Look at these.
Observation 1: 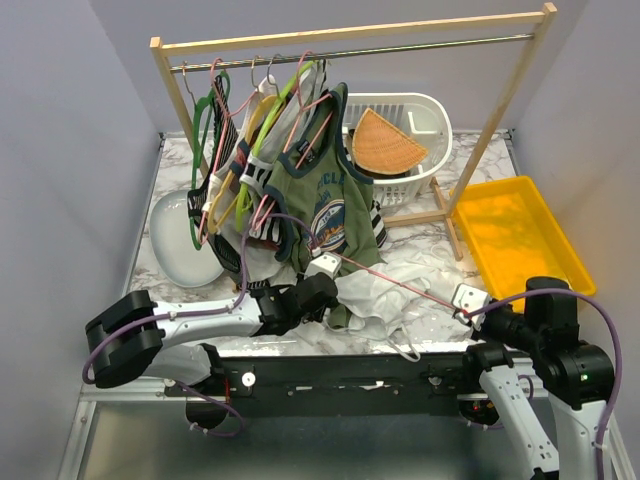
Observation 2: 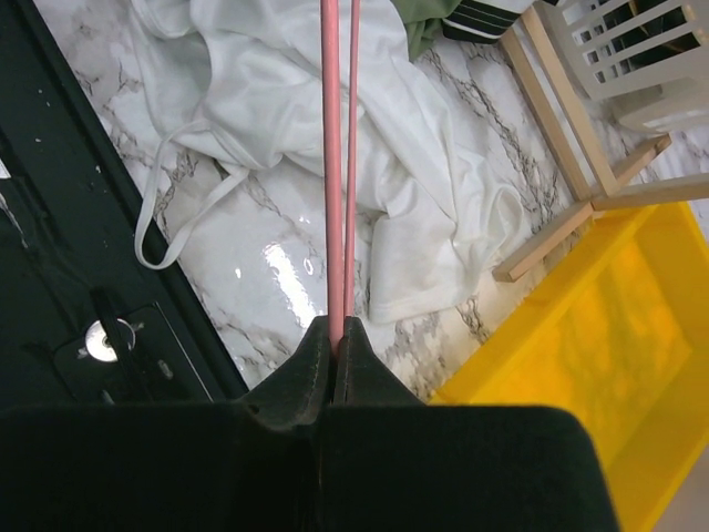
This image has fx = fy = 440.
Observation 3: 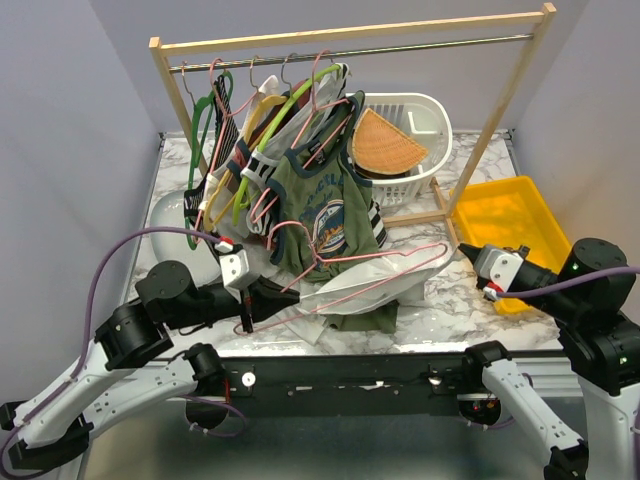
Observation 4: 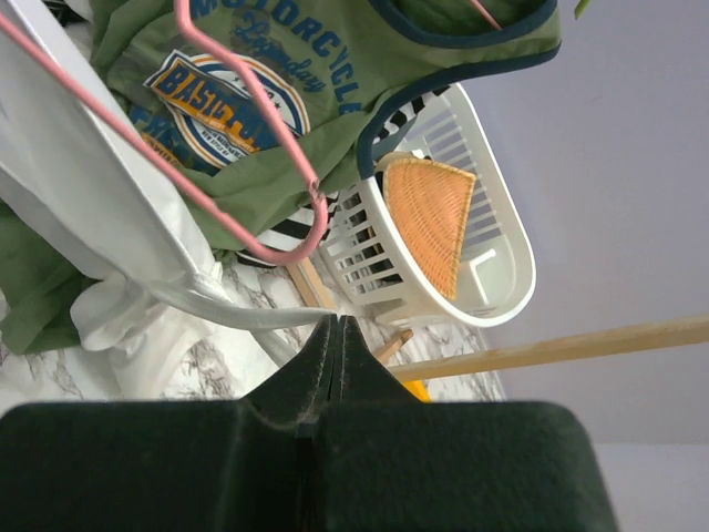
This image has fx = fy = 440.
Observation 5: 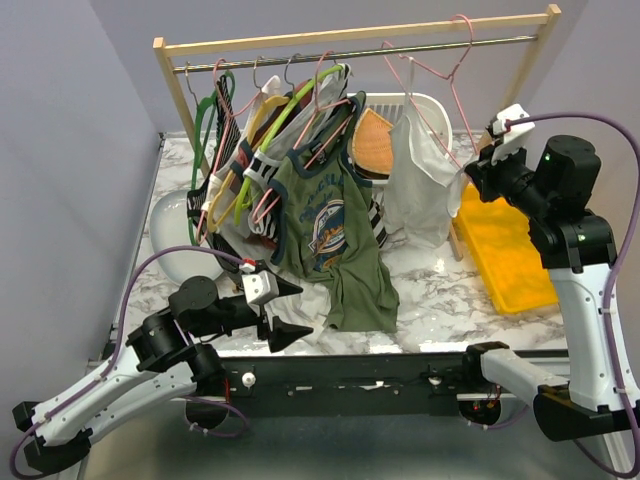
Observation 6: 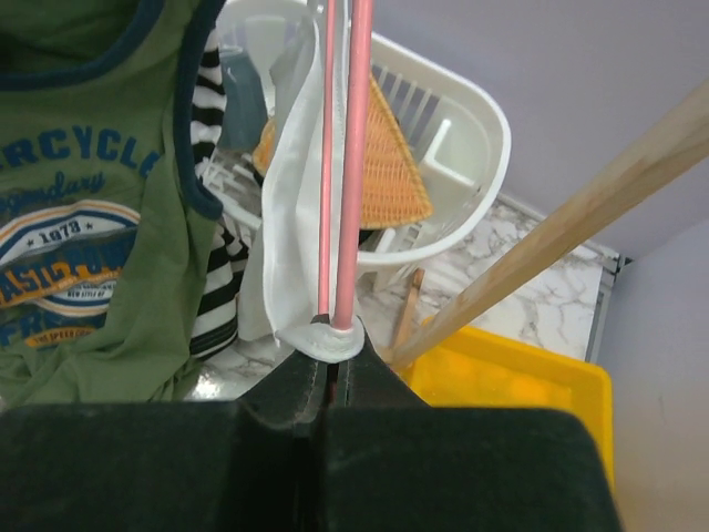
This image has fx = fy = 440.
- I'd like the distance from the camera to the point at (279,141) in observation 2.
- About 11.3 inches.
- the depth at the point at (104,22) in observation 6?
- About 11.2 inches.
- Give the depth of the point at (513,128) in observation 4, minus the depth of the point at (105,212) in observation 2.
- 16.9 inches.
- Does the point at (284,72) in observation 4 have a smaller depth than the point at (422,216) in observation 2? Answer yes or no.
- No.
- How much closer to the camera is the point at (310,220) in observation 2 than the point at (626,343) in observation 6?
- 11.2 inches.
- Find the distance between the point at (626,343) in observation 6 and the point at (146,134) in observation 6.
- About 26.3 inches.
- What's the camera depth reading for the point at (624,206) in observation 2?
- About 15.7 inches.
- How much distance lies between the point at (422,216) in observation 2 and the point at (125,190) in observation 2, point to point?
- About 8.5 inches.
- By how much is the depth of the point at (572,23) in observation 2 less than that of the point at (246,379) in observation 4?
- 3.8 inches.
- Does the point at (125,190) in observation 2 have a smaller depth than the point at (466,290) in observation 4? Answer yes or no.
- Yes.
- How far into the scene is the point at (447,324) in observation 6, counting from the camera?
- About 13.7 inches.
